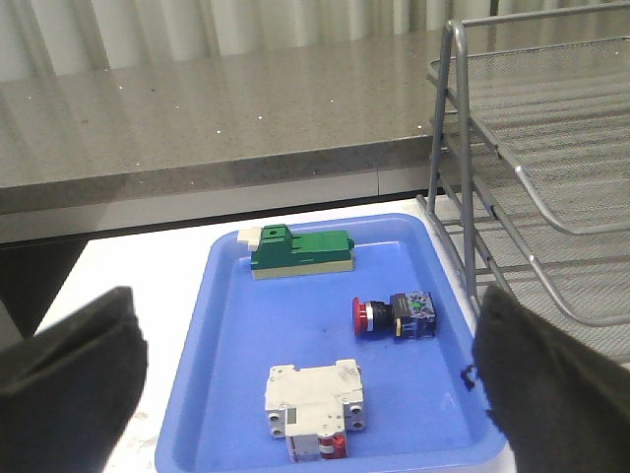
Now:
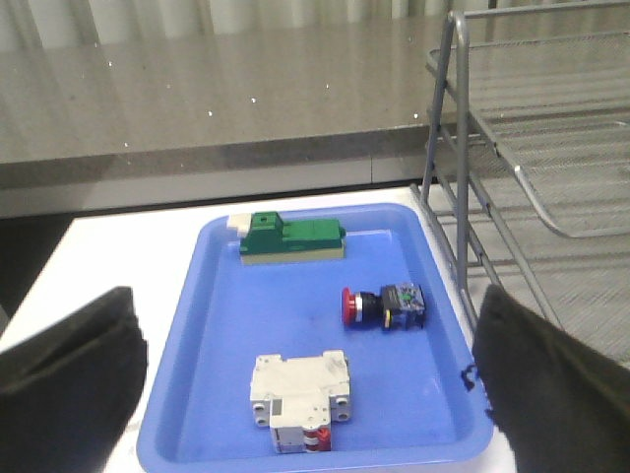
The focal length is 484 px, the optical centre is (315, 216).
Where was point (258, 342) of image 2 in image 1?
[271, 354]
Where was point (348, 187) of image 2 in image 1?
[356, 199]
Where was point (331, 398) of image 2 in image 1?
[345, 406]
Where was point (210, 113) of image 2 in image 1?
[218, 131]
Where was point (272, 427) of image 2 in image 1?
[287, 435]
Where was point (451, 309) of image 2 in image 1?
[461, 316]
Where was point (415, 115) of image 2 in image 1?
[419, 126]
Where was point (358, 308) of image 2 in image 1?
[369, 318]
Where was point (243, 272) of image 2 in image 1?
[255, 285]
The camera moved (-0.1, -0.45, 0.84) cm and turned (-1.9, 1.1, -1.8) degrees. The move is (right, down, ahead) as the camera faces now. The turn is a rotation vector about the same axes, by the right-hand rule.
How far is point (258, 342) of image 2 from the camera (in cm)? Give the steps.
Same point in image 1: (271, 354)
Lens distortion: small
With the camera's turn undone = (271, 354) rotated by (1.9, -1.1, 1.8) degrees = (258, 335)
Disparity in y = 335 - 342 = -7 px, too small to triangulate
Depth by eye ~ 45.8 cm
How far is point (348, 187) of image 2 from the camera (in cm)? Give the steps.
Same point in image 1: (356, 199)
Lens distortion: small
With the camera's turn undone = (356, 199) rotated by (1.9, -1.1, 1.8) degrees = (347, 184)
Disparity in y = 184 - 187 = -3 px, too small to triangulate
Depth by eye ~ 67.1 cm
